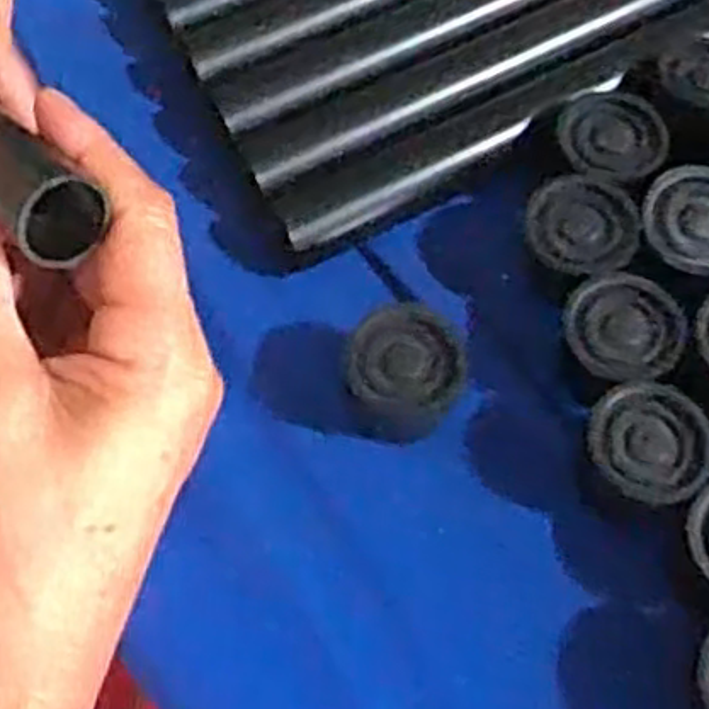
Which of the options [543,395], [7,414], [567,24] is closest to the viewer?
[7,414]

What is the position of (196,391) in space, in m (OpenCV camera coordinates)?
(-0.039, 0.009, 0.276)

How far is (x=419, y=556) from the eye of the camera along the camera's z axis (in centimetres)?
33.8

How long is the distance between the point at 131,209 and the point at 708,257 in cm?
17.6

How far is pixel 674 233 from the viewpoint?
0.34 metres

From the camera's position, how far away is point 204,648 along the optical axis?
0.36m

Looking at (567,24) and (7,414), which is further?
(567,24)

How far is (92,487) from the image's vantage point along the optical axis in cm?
26.6

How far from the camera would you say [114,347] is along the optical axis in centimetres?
27.0

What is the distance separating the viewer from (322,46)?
387mm

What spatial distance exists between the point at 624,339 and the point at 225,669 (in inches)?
6.38

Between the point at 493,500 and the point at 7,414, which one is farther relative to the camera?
the point at 493,500

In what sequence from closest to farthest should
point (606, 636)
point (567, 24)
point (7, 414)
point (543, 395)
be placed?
point (7, 414), point (606, 636), point (543, 395), point (567, 24)

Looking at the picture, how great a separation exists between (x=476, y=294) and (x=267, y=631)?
0.13 m

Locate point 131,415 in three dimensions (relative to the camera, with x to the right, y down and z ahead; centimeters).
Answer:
(-5.4, 1.5, 26.6)

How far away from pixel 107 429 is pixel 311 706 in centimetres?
12.8

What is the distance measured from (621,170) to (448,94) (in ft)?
0.22

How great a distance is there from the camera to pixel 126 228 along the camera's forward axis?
0.28 m

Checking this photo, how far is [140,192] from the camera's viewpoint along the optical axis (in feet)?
0.92

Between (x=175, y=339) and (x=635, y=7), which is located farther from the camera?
(x=635, y=7)

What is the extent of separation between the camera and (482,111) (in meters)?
0.37

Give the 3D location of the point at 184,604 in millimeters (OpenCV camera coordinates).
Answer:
(-55, 80, 360)

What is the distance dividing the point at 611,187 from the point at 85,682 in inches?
8.31
